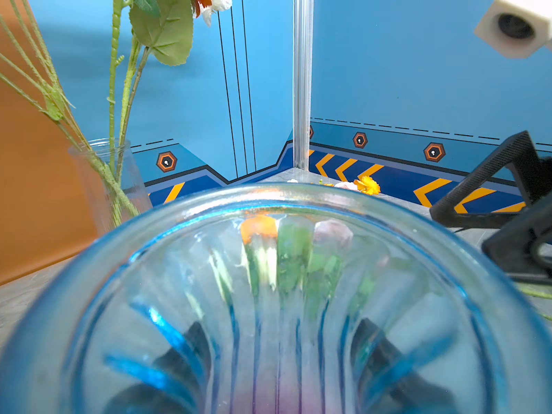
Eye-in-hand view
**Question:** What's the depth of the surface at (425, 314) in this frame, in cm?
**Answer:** The surface at (425, 314) lies at roughly 6.5 cm from the camera.

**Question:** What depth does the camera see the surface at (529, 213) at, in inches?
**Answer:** From the viewpoint of this photo, the surface at (529, 213) is 3.3 in away.

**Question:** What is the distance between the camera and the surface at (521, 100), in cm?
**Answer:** The distance from the camera to the surface at (521, 100) is 42.6 cm.

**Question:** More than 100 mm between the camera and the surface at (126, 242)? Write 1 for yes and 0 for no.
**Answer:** 0

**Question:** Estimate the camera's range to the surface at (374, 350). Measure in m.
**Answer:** The camera sees the surface at (374, 350) at a depth of 0.066 m.

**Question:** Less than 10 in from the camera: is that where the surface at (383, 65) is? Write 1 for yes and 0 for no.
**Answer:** 0

